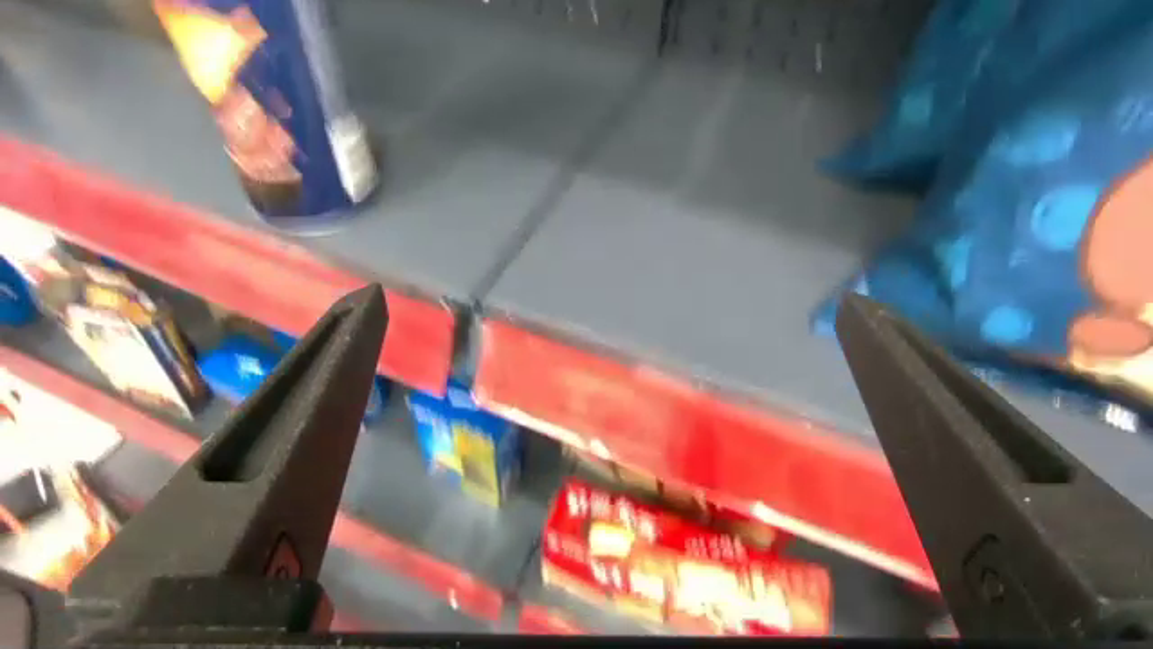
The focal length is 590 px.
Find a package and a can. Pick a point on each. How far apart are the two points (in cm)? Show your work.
Package: pixel (631, 556), depth ~ 46.4 cm
Can: pixel (254, 44), depth ~ 20.8 cm
Gap across the image ~ 32.3 cm
Depth gap = 46.4 - 20.8 = 25.6 cm
Distance = sqrt(gap across the image**2 + depth gap**2) = sqrt(32.3**2 + 25.6**2) = 41.2 cm
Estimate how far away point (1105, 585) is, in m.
0.06
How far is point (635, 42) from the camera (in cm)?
41.3
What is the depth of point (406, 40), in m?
0.41
